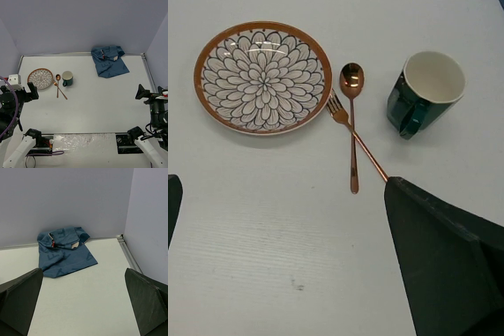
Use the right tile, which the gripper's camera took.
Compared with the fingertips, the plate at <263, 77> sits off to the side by 4.7 centimeters to the left.
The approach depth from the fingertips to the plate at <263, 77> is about 34.6 centimeters.
